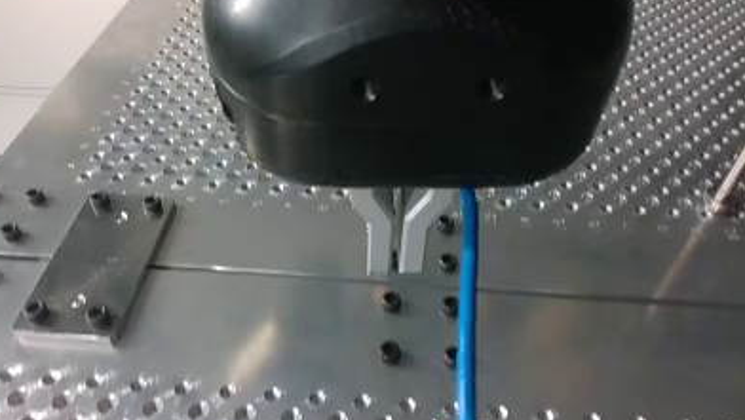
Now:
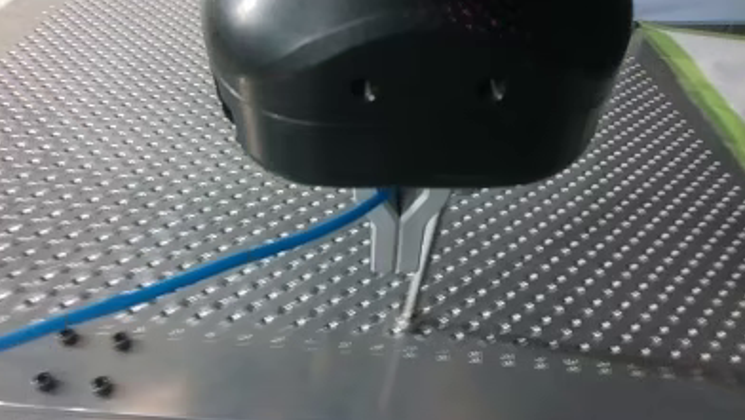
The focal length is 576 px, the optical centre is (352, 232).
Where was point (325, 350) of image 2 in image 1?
[644, 233]
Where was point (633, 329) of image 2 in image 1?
out of view
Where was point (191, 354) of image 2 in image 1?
[513, 236]
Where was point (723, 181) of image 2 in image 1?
out of view
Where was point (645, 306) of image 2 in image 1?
out of view
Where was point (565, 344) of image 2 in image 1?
out of view
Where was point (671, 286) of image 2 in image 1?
out of view
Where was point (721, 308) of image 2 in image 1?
out of view
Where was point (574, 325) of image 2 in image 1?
out of view
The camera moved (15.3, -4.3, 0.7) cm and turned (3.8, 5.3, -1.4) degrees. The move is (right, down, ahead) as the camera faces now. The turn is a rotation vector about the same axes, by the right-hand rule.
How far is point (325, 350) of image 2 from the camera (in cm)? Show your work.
Match in image 1: (644, 233)
Lens distortion: small
Corrected for the turn = (644, 233) rotated by (-3.8, -5.3, 1.4) degrees = (580, 277)
Shift in x = 580 - 325 = 255 px
Pixels from centre = 580 - 352 = 228 px
Depth = (focal length · move right - pixels from centre · move ahead) / shift = (576 · 15.3 - 228 · 0.7) / 255 = (8812.8 - 159.6) / 255 = 8653.2 / 255 = 33.9 cm
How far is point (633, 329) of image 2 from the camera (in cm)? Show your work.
Match in image 1: out of view, so can't triangulate
Depth by eye ≈ 38.5 cm
